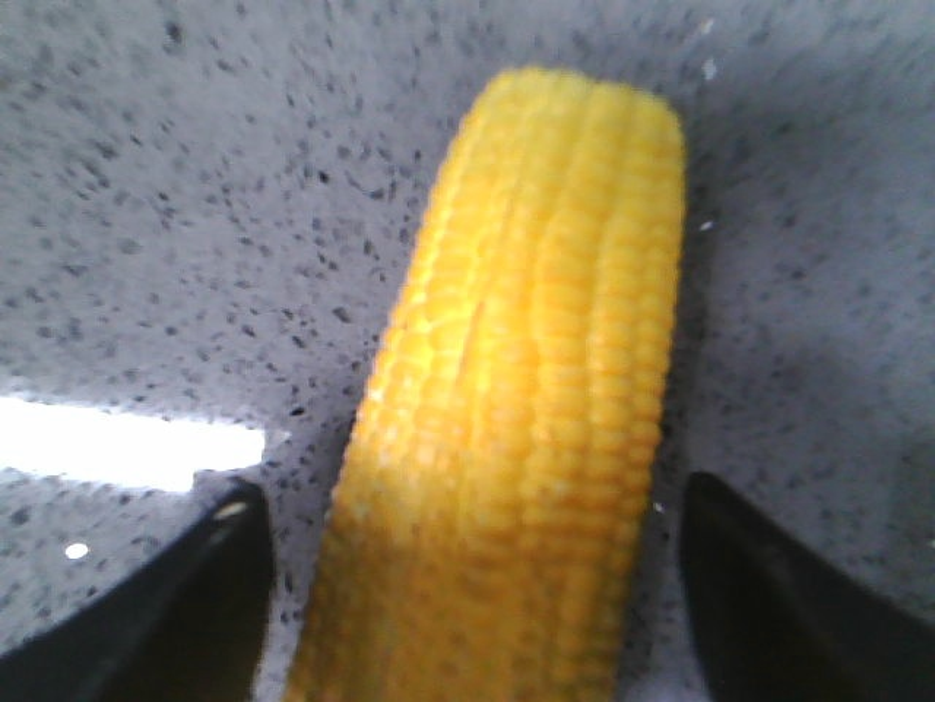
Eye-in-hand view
For a straight-on approach to the cob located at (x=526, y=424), what lateral and vertical repositioning does the gripper need first? Reply in plain English.
Answer: Translate 0.6 centimetres to the right and 2.5 centimetres up.
